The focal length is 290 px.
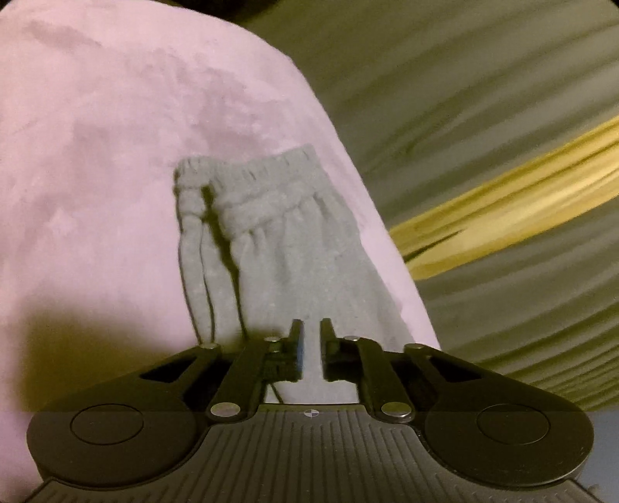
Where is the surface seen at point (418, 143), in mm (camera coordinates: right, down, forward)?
(453, -465, 1069)

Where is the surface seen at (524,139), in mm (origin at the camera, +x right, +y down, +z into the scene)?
(841, -457, 827)

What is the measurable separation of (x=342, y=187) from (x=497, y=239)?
0.96 metres

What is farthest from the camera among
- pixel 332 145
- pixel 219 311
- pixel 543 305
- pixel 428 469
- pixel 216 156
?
pixel 543 305

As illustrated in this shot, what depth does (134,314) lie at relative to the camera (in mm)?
169

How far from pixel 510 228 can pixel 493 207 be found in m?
0.12

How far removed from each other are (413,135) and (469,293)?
76.3cm

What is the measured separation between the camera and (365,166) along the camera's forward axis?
122.1 centimetres

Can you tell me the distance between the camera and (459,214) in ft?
3.66

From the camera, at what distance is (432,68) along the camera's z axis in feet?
3.00

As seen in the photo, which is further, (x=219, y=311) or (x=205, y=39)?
(x=205, y=39)

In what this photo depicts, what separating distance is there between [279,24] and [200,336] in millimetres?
1583

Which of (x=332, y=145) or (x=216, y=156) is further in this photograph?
(x=332, y=145)

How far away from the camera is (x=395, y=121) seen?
108.3cm

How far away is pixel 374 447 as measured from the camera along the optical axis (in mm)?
49

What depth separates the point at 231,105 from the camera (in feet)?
1.03

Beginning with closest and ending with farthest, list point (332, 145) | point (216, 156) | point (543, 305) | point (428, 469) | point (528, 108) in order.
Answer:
point (428, 469) < point (216, 156) < point (332, 145) < point (528, 108) < point (543, 305)

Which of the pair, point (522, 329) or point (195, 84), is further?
point (522, 329)

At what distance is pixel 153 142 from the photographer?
0.22 m

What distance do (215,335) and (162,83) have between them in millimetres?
265

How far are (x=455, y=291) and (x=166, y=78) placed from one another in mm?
1361

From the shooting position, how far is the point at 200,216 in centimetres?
22.0

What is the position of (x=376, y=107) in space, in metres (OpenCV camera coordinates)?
(0.287, -0.637, 1.098)
